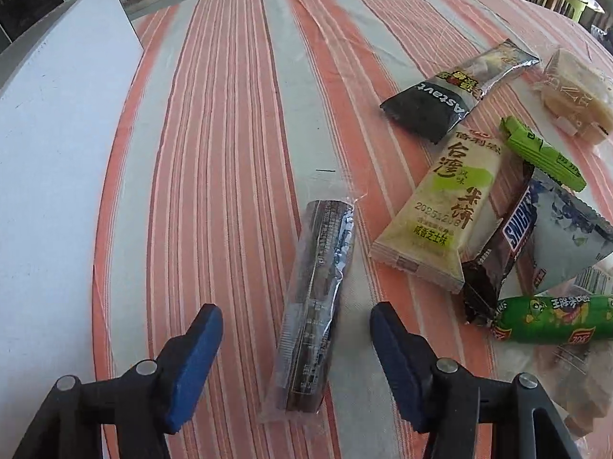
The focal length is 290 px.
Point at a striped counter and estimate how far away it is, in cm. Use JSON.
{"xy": [219, 144], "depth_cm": 16.8}
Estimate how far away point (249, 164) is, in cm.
15.9
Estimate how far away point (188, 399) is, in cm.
7.3
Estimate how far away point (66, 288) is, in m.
0.12
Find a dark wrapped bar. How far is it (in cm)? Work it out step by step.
Location: (315, 307)
Opposite edges: (287, 300), (337, 310)
Apparent size = √((337 - 287)² + (310 - 300)²) = 51 px
True size ≈ 2.2 cm
Depth = focal length · true size / apparent size = 290 · 2.2 / 51 = 12.5 cm
